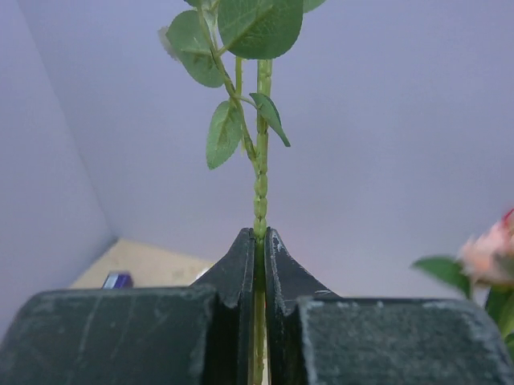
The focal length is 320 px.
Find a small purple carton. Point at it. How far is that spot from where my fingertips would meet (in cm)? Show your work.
Where the fingertips would meet: pixel (260, 235), depth ≈ 14.9 cm
Small purple carton: pixel (118, 280), depth ≈ 66.7 cm
Ahead = object depth - fingertip depth = 66.7 - 14.9 = 51.8 cm
Right of the fingertips ≈ -30.7 cm
Down from the fingertips ≈ 15.9 cm
Distance = √(ahead² + right² + down²) = √(51.8² + (-30.7)² + 15.9²) = 62.3 cm
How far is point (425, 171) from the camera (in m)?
0.458
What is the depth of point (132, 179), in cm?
70.1
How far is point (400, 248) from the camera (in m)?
0.548
